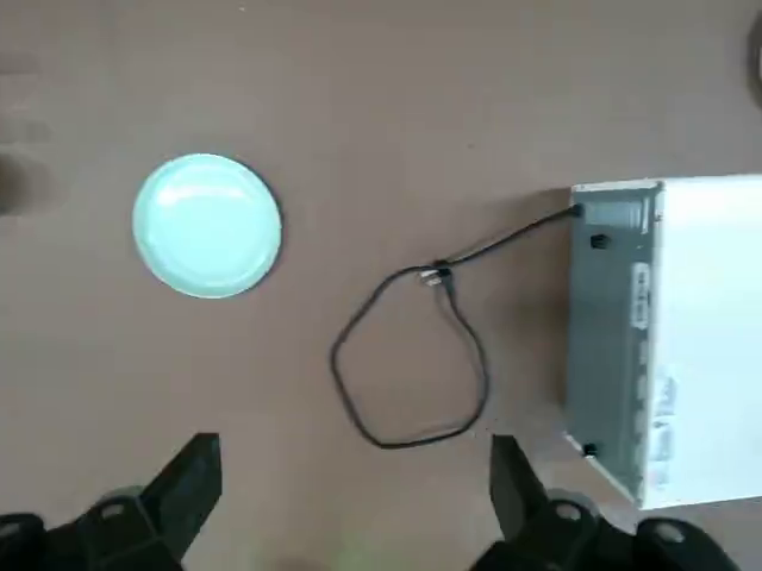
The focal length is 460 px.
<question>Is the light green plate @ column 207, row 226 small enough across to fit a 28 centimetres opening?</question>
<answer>Yep.</answer>
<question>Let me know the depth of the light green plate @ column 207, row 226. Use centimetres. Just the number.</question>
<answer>59.2</answer>
